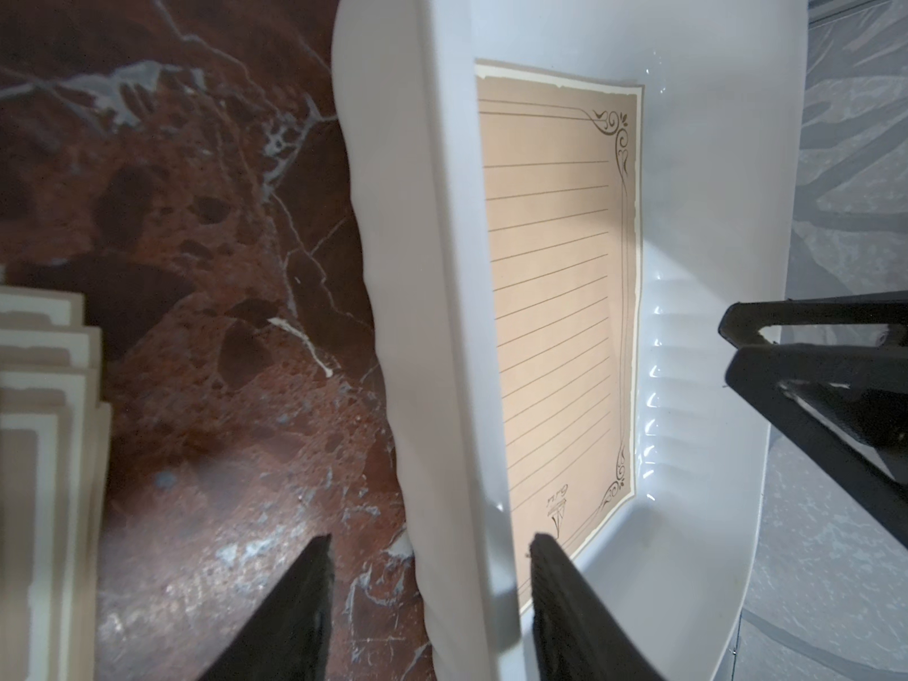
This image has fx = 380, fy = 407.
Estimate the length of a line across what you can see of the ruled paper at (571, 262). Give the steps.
Real span: about 24.7 cm
Edge pixels: (558, 78), (592, 534)
Apparent span = sqrt((592 - 558)^2 + (534 - 78)^2) = 457 px
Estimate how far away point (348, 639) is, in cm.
14.7
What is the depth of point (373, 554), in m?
0.149
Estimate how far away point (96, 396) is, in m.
0.086
